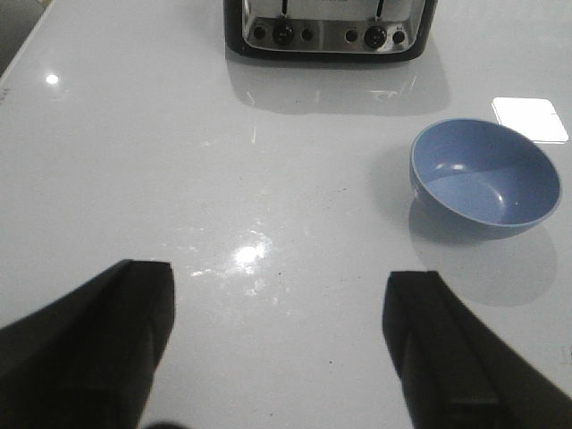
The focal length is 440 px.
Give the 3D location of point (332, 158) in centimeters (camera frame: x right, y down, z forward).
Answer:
(5.1, -4.0, 48.9)

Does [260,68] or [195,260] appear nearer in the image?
[195,260]

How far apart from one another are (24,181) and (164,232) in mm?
164

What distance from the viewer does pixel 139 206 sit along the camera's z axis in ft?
1.44

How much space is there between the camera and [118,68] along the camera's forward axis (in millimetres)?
579

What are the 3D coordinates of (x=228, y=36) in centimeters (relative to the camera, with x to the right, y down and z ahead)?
(-7.6, -20.6, 57.4)

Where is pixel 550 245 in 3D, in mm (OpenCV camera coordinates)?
(254, 49, 425)

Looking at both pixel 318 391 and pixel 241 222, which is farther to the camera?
pixel 241 222

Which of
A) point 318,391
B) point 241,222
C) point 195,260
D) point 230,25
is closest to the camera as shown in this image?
point 318,391

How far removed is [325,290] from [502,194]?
214 mm

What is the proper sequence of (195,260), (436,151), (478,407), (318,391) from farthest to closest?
(436,151) > (195,260) > (318,391) > (478,407)

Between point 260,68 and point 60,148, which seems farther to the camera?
point 260,68

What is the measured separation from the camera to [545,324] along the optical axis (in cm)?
37.3

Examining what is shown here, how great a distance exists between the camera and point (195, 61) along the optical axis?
0.59 metres

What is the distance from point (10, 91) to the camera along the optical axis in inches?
21.35

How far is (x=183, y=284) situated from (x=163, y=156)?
0.527ft

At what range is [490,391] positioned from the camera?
7.2 cm

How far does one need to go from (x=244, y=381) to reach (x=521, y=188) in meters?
0.32

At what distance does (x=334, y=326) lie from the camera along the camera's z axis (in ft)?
1.20

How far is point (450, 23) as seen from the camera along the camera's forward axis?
26.46 inches

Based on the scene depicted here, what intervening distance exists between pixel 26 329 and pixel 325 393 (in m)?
0.29

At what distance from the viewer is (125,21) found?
25.60 inches

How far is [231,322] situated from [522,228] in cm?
25.7
